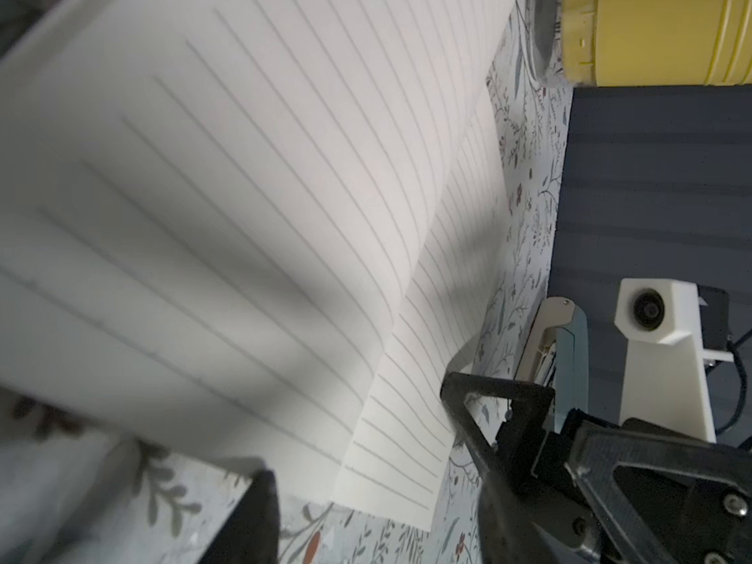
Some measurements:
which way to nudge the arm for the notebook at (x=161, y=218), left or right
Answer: left
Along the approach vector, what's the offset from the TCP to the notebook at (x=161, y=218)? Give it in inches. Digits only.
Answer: 0.5
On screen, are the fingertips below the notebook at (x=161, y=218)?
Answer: yes
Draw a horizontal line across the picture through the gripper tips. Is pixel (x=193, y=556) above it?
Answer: no
